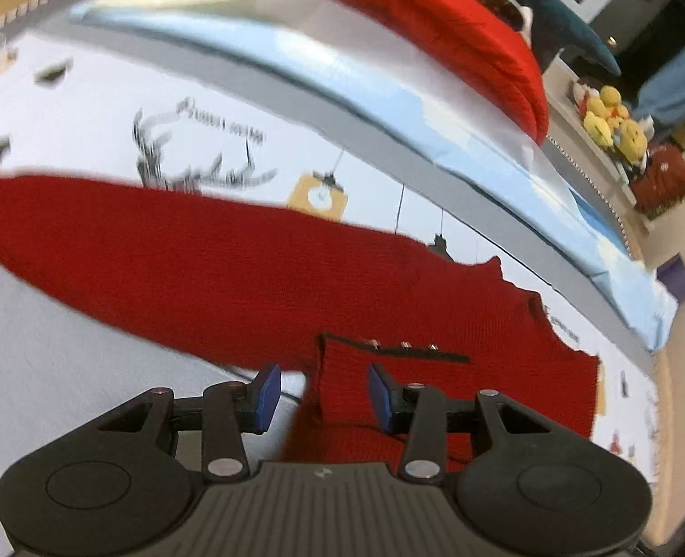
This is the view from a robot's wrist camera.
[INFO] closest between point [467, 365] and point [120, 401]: point [120, 401]
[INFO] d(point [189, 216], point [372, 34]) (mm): 477
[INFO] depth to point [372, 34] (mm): 485
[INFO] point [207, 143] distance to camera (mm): 326
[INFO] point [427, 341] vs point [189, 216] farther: point [427, 341]
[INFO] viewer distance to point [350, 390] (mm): 260
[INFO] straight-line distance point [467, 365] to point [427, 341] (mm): 57
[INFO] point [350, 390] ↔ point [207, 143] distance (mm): 290
